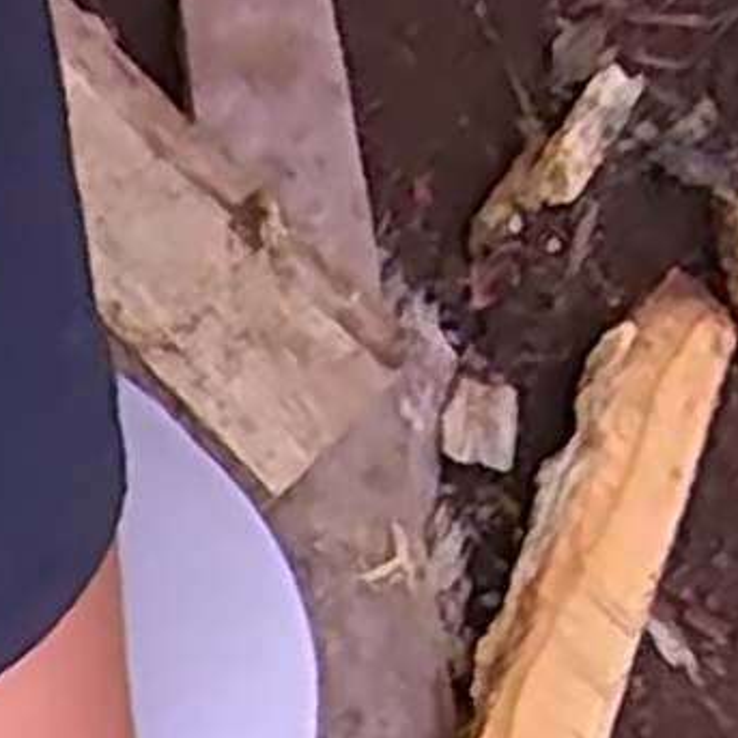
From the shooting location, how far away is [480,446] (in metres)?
0.629

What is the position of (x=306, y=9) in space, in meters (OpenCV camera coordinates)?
(-0.025, -0.138, 0.678)

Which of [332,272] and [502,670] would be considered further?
[332,272]

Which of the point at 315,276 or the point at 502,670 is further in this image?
the point at 315,276

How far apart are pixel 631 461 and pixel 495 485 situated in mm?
51

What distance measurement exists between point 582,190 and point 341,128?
107 millimetres

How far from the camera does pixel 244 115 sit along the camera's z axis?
0.652 m

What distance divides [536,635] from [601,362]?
0.404ft

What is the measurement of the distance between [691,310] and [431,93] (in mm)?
142

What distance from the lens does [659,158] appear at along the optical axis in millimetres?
728

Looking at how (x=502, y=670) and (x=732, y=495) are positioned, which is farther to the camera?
(x=732, y=495)

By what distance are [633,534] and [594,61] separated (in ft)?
0.716

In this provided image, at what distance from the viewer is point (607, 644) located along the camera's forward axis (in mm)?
568

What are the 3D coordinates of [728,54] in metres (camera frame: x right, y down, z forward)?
(0.151, -0.132, 0.763)

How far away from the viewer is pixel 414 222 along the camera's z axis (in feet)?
2.244

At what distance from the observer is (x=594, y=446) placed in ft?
2.000

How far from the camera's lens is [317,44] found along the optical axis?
2.200 feet

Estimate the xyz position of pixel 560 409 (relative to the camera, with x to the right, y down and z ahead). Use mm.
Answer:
(69, 15, 639)

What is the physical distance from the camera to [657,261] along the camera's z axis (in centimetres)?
69.7

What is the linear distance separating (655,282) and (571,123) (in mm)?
76

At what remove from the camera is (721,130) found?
0.753 meters
